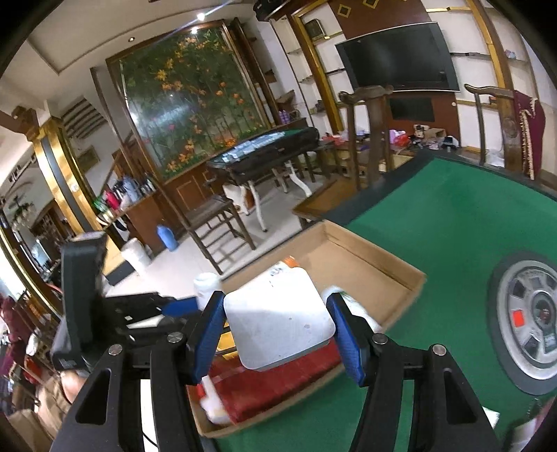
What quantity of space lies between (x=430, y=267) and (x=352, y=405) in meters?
0.21

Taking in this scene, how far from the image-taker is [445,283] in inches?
8.33

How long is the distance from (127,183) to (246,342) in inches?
111.51

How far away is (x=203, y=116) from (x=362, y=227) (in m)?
2.94

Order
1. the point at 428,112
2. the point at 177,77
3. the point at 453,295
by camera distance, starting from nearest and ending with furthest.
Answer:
1. the point at 453,295
2. the point at 428,112
3. the point at 177,77

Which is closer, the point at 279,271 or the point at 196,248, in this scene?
the point at 279,271

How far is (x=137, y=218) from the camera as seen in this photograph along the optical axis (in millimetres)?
2323

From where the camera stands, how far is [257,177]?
1581 mm

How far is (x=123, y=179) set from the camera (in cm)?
213.9

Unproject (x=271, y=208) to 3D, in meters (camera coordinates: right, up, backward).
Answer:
(-0.045, 0.359, -2.387)

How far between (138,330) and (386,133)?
108.6cm

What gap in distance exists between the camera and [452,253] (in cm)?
23.9

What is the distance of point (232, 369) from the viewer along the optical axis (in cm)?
19.1

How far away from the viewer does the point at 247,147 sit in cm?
176.3

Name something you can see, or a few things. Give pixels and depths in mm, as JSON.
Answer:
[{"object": "white slab", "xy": [279, 330], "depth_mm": 100}]

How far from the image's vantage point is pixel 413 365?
59 mm

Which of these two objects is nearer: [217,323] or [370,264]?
[217,323]

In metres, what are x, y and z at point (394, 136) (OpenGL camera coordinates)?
(1.263, 1.109, -1.819)
